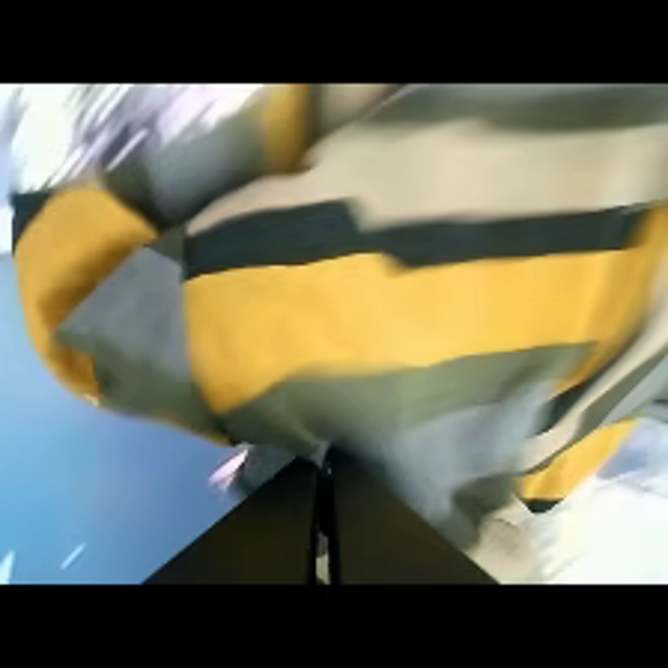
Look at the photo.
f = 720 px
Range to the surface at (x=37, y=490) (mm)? 250 mm.
